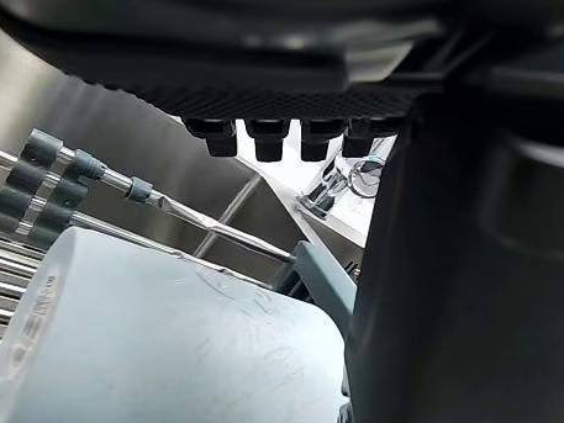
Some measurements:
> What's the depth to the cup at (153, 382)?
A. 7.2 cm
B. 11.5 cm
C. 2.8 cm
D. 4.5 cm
B
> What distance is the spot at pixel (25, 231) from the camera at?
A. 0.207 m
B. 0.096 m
A
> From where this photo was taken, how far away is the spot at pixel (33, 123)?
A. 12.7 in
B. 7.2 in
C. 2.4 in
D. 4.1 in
A
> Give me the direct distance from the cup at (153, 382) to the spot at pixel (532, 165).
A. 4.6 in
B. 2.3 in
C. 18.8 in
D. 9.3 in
A
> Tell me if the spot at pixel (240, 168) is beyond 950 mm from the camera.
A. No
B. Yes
A
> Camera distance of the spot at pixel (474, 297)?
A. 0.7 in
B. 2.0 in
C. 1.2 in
B
